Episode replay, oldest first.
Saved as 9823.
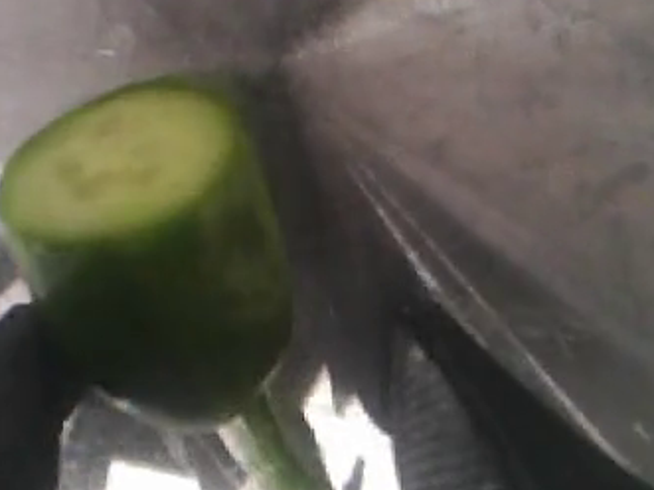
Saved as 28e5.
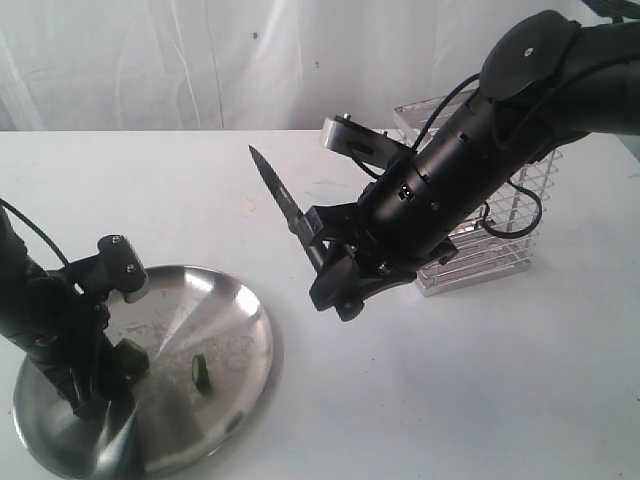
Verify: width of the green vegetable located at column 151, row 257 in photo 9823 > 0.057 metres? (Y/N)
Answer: N
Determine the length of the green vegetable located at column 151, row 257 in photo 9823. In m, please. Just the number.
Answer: 0.037
